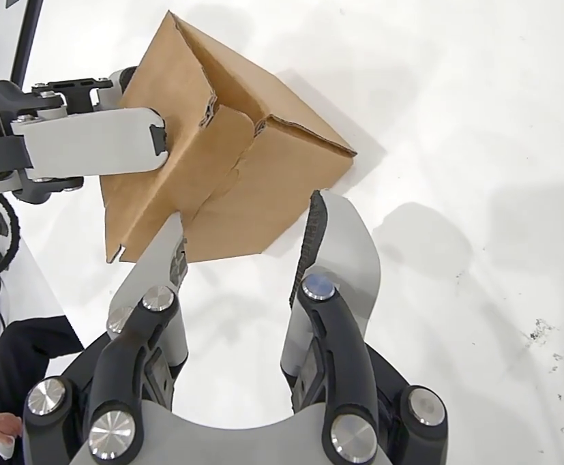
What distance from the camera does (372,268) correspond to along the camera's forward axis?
0.095 metres

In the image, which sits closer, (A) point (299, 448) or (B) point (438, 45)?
(A) point (299, 448)

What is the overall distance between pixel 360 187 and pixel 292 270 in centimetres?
6.3

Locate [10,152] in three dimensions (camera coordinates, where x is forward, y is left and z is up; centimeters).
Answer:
(9.9, 9.2, 2.7)

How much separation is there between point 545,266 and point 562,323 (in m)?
0.023

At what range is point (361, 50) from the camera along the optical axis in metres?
0.165

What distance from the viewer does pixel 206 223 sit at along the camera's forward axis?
14.7cm

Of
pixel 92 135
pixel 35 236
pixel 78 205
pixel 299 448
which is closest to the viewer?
pixel 299 448

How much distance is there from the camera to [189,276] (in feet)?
0.810

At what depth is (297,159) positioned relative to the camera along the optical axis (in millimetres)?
142

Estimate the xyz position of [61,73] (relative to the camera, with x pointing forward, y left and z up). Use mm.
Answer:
(341, 259, 184)

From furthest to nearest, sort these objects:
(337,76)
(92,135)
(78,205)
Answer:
1. (78,205)
2. (337,76)
3. (92,135)

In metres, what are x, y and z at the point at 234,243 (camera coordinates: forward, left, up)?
(0.176, 0.028, -0.006)

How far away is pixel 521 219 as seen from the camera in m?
0.138

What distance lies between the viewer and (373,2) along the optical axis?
0.524 feet

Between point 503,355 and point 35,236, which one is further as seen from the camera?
point 35,236

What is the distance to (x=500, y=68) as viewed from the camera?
13.6 centimetres

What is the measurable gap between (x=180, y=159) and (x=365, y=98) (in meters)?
0.106

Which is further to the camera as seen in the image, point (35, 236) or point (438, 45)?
point (35, 236)

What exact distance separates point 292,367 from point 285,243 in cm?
11.4

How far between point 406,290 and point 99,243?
28.6 centimetres

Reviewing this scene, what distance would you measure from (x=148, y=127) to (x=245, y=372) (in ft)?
0.583

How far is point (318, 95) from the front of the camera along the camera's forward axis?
180mm
